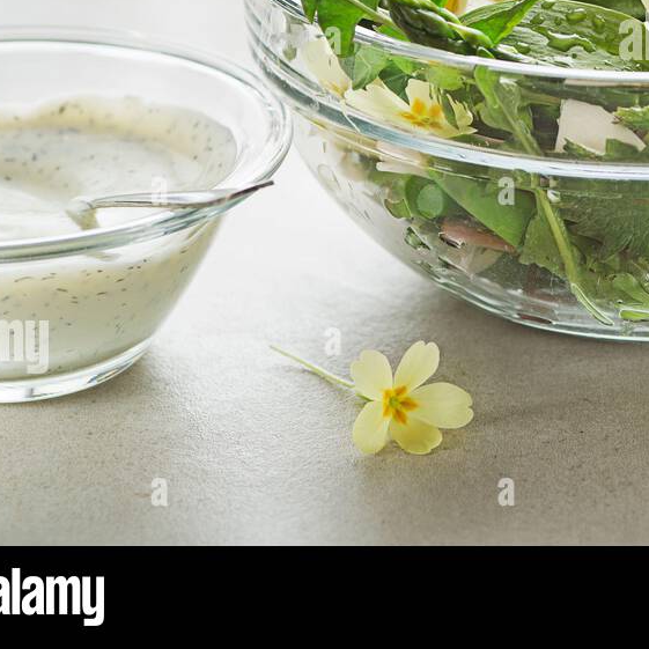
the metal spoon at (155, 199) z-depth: 59 centimeters
